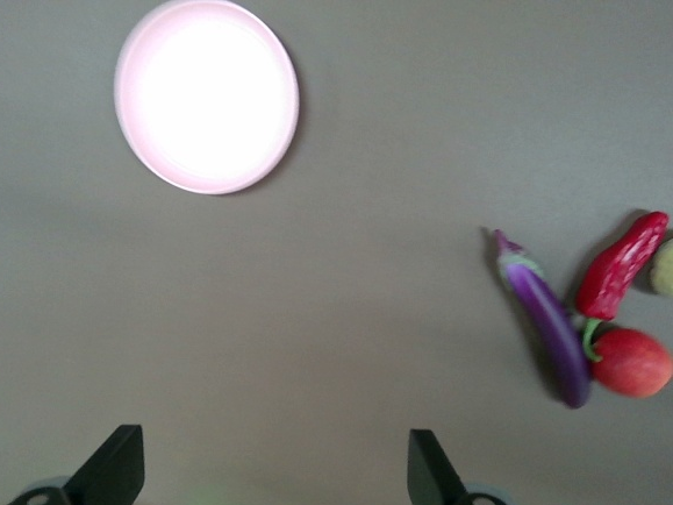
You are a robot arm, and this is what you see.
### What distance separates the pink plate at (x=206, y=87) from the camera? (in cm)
About 49.8 centimeters.

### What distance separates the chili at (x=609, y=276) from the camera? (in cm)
About 49.2 centimeters.

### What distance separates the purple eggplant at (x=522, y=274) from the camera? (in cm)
About 49.9 centimeters.

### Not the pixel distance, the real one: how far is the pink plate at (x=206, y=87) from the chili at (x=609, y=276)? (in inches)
About 19.4 inches.

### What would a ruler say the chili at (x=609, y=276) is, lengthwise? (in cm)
About 13.1 centimeters.

